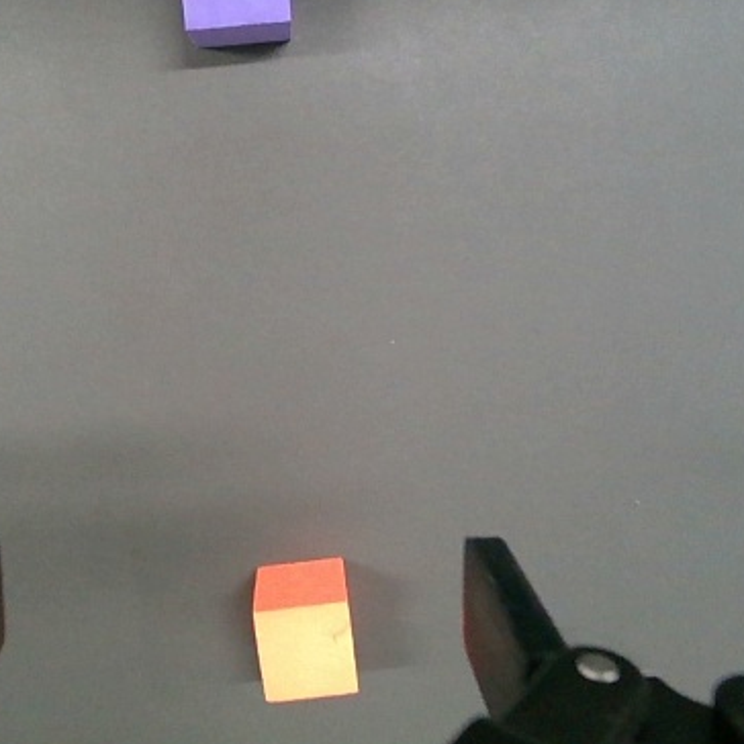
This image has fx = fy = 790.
the orange block width, estimated (m)	0.059
the orange block depth (m)	0.506
